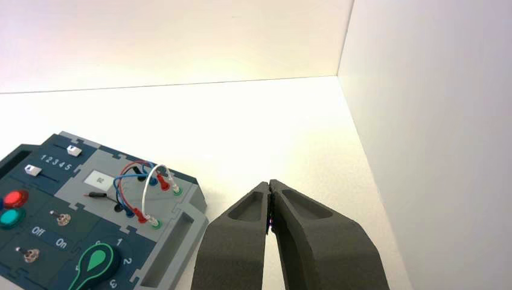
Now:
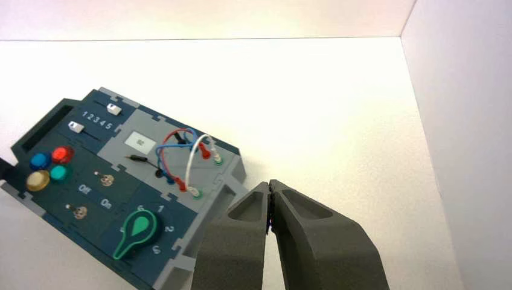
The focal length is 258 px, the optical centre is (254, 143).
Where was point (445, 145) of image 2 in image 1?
[380, 161]
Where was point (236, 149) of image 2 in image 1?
[194, 179]
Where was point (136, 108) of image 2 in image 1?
[97, 148]
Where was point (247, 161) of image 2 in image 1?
[207, 192]
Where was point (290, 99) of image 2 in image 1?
[246, 132]
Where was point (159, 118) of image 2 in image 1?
[119, 156]
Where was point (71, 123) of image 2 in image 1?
[28, 167]
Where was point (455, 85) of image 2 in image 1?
[379, 110]
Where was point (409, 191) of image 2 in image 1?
[357, 206]
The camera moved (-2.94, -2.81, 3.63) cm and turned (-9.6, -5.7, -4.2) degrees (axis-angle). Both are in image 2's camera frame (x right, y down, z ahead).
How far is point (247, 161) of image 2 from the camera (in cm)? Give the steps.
Same point in image 1: (207, 192)
Lens distortion: small
Corrected for the turn = (207, 192) rotated by (9.6, 5.7, 4.2) degrees = (232, 145)
Disparity in y = 145 - 161 = -16 px
Pixels from centre = 145 - 143 = 2 px
Depth = (focal length * move down - pixels from centre * move ahead) / disparity = (258 * (-2.81) - 2 * 3.63) / (-16) = (-724.98 - 7.26) / (-16) = -732.24 / (-16) = 45.8 cm
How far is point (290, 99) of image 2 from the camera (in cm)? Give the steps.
Same point in image 1: (246, 132)
Lens distortion: small
Corrected for the turn = (246, 132) rotated by (9.6, 5.7, 4.2) degrees = (274, 88)
Disparity in x = 274 - 290 = -16 px
Pixels from centre = 274 - 254 = 20 px
Depth = (focal length * move right - pixels from centre * move ahead) / disparity = (258 * (-2.94) - 20 * 3.63) / (-16) = (-758.52 - 72.6) / (-16) = -831.12 / (-16) = 51.9 cm
